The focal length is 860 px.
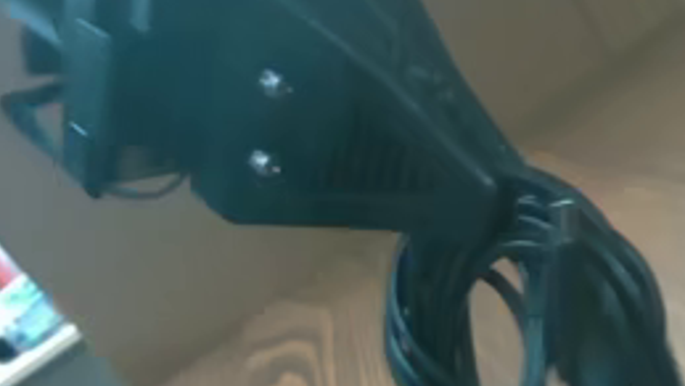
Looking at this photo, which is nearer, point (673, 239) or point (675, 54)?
point (673, 239)

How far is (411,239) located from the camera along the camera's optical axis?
197mm

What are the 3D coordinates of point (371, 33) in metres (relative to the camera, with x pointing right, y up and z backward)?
(0.007, 0.037, -0.201)

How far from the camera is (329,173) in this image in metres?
0.21

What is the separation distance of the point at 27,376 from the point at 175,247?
3.734 feet

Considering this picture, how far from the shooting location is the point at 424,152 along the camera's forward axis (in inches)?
7.42

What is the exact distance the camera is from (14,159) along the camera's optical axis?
93.6 cm

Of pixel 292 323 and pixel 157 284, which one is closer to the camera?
pixel 292 323

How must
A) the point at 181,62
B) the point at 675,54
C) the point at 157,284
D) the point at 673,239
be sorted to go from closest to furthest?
the point at 181,62
the point at 673,239
the point at 675,54
the point at 157,284

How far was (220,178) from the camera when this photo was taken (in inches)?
8.77

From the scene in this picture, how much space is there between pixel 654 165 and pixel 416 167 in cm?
55.1

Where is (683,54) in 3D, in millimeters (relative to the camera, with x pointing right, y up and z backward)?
(363, 149, -867)

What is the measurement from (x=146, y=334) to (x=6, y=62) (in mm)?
310

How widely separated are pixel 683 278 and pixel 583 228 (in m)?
0.39

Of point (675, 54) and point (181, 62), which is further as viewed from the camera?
point (675, 54)

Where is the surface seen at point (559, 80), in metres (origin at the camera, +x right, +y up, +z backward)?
(0.255, 0.132, -0.980)

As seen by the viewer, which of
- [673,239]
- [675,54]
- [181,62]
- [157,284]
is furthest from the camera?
[157,284]

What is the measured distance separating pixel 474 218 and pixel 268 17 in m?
0.07

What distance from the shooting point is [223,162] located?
0.725 ft

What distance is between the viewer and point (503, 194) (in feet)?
0.60

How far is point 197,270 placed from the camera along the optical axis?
0.97m

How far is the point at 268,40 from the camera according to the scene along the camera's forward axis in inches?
8.01

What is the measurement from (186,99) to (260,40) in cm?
2.8
